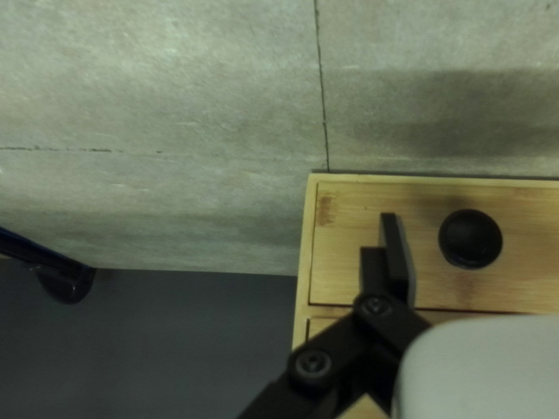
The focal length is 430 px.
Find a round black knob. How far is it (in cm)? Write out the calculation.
Pixel: (470, 238)
Edge pixels: (438, 239), (502, 239)
Apparent span = 502 − 438 = 64 px
True span ≈ 3.0 cm
Depth = focal length × true span ÷ apparent span = 430 × 3.0 ÷ 64 = 20.2 cm
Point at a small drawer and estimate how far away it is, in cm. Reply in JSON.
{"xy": [544, 238], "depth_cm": 22.5}
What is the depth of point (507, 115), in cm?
19.1
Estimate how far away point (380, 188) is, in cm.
23.7
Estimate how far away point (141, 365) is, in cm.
52.3
